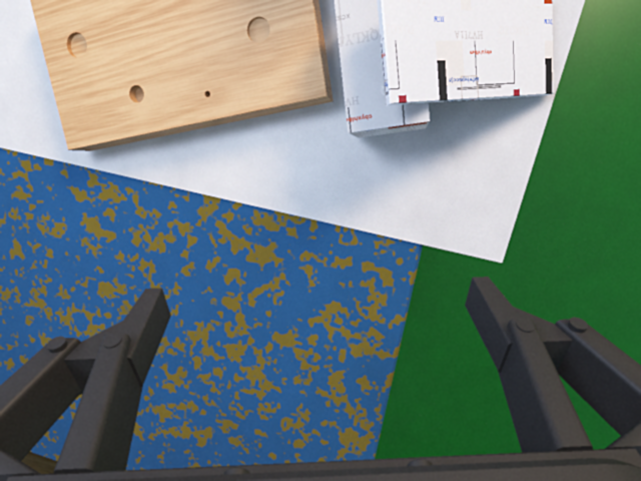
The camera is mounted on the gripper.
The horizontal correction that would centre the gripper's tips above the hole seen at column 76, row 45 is 23.5 cm.
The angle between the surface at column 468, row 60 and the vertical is 57°.
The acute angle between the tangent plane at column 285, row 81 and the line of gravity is 90°.
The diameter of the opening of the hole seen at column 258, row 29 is 1.5 cm.
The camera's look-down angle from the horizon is 73°.
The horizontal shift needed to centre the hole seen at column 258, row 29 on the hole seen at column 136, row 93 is 9.6 cm.
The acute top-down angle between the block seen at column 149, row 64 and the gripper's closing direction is 7°.
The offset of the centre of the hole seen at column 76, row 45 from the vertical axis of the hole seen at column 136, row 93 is 5.5 cm.
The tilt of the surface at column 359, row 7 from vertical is 90°.
